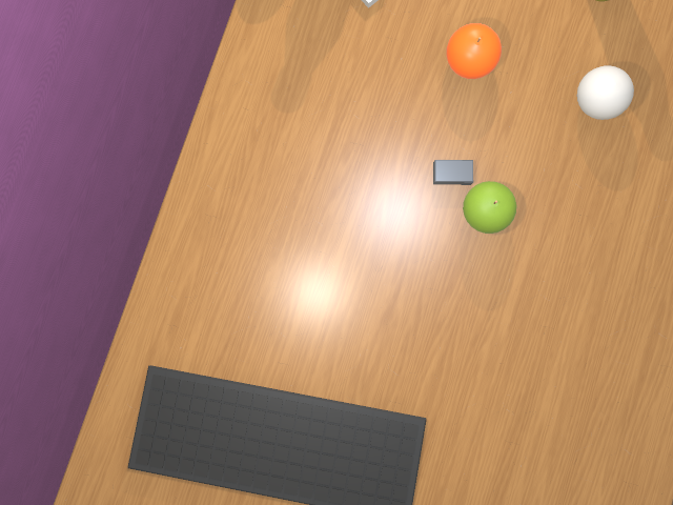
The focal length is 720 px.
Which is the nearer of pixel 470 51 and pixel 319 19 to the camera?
pixel 470 51

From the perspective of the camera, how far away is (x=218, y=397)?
905 millimetres

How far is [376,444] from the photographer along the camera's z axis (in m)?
0.90

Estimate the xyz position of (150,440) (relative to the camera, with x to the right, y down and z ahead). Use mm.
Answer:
(-233, 236, 900)

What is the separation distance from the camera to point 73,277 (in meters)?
1.26

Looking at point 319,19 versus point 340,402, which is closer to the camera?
point 340,402

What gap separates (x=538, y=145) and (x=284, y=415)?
0.48 m

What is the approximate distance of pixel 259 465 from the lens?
0.90 m

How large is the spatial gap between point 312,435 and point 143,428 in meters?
0.21

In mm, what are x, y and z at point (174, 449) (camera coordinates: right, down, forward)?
(-203, 247, 899)

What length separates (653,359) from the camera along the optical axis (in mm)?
922

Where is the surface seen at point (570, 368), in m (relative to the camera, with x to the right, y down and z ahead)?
(0.295, 0.146, 0.922)

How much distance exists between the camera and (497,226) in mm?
895

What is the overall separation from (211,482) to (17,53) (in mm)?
579

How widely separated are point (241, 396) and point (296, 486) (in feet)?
0.43

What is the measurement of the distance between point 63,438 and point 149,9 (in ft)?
2.88

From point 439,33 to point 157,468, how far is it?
67.5cm

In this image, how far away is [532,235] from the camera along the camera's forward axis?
94.1 centimetres

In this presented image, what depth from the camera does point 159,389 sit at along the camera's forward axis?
91.0 centimetres

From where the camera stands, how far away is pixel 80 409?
1529 millimetres
